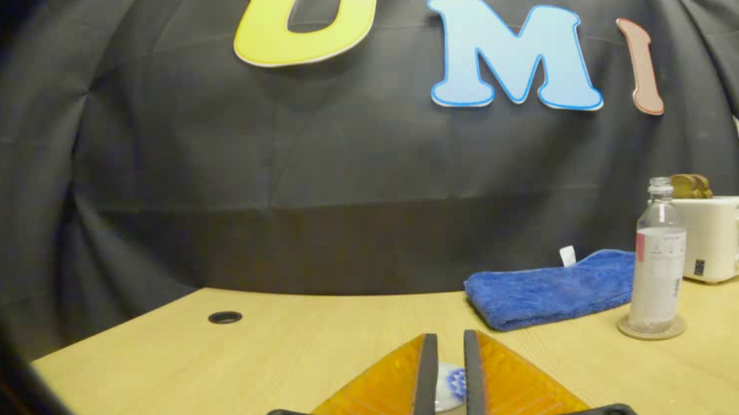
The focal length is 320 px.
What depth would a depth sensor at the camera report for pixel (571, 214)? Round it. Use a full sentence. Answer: The depth of pixel (571, 214) is 0.54 m.
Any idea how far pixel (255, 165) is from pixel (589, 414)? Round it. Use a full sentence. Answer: Measured point to point, pixel (255, 165) and pixel (589, 414) are 0.62 m apart.
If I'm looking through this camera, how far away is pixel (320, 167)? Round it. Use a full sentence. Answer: The camera is separated from pixel (320, 167) by 0.57 m.
